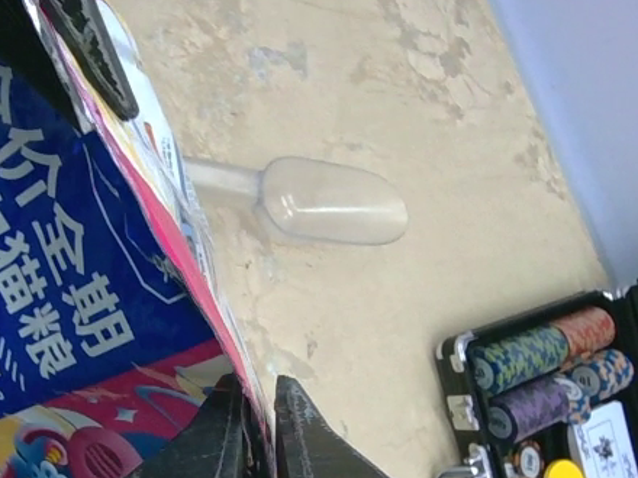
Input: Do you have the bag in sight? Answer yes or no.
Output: Yes
